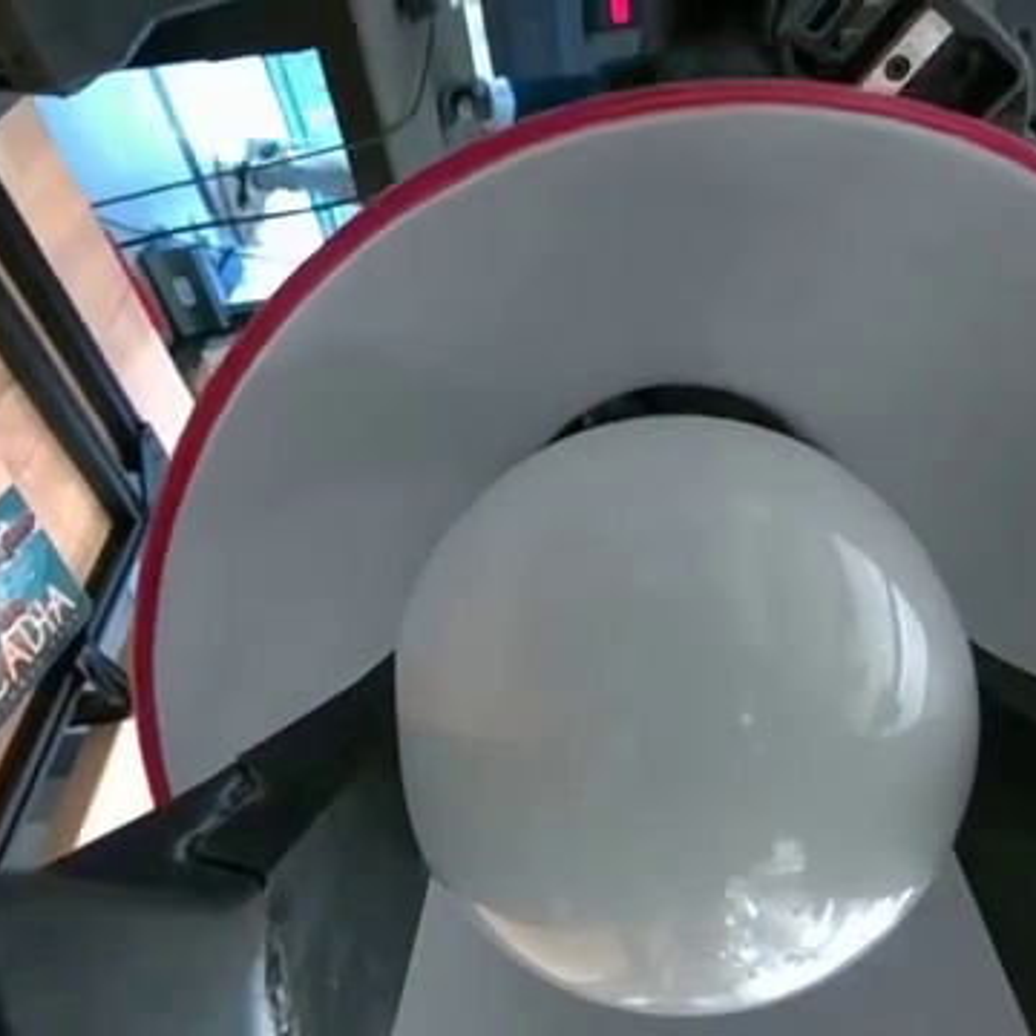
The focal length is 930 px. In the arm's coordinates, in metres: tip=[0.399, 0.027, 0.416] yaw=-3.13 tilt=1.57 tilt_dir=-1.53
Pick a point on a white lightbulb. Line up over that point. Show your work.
White lightbulb: pixel (674, 617)
Where the gripper would land: (694, 679)
Gap right in the image ≈ -0.021 m
Gap up in the image ≈ -0.028 m (as if seen from straight overhead; perspective puts the point's pixel above the landing spot)
Image right, in the arm's axes = (cos(yaw), sin(yaw)) = (cos(-3.13), sin(-3.13)) = (-1.000, -0.012)
Image up, in the arm's axes = (-sin(yaw), cos(yaw)) = (0.012, -1.000)
Move = gap right × image right + gap up × image up = -0.021 × (-1.000, -0.012) + (-0.028) × (0.012, -1.000) = (0.021, 0.028) m
Goal = tip + move = (0.399, 0.027) + (0.021, 0.028) = (0.420, 0.055) m
Distance to move = √(0.021² + 0.028²) = 0.035 m
Lined up already (within 0.02 m)? 0.035 ≥ 0.02, so no
